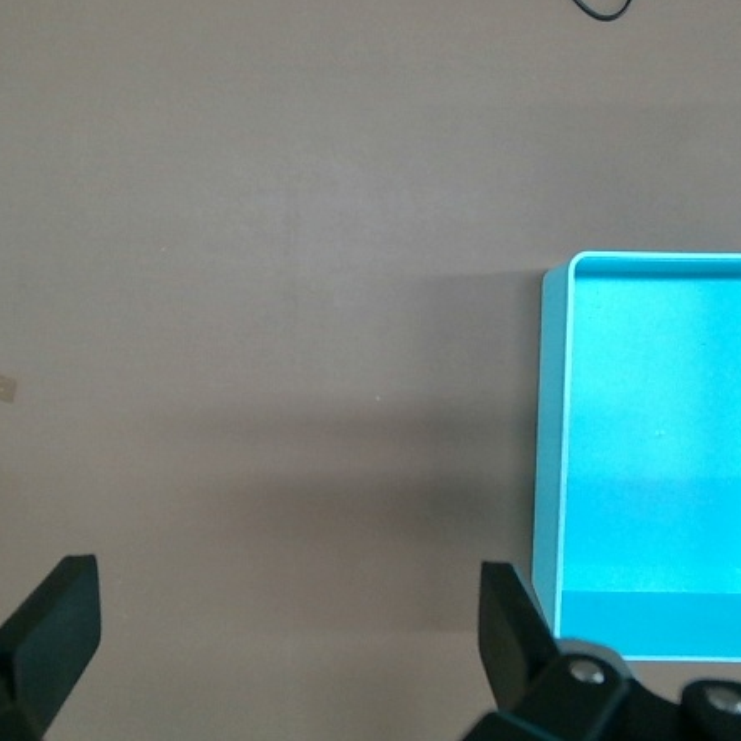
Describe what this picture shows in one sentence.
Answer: A robot gripper's black fingers reach over a plain greyish-brown surface with an empty blue container on the right and a bit of dark cable at the top.
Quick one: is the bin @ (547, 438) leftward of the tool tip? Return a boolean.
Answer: False
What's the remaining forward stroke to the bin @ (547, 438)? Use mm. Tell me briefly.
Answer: That'd be 383 millimetres.
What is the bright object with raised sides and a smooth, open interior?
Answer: A blue plastic bin
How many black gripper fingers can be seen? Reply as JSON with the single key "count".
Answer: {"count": 2}
